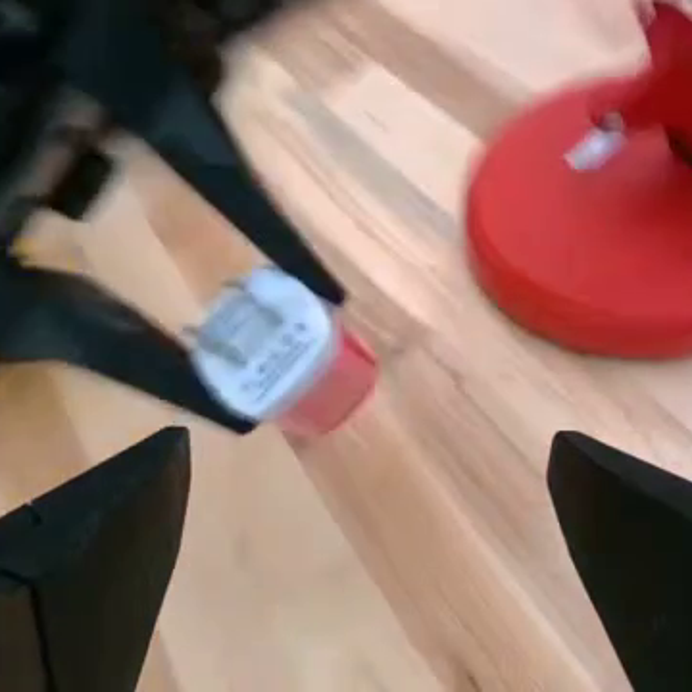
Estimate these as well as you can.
**Question:** Aligning with the adapter located at [273, 356]. Lateral correction? Vertical correction? Use centimetres.
**Answer:** That's 1.9 cm left and 0.7 cm up.

**Question:** In gripper-forward terms, how far away is the adapter located at [273, 356] from the tips? Use centimetres.
**Answer:** It's 2.9 cm.

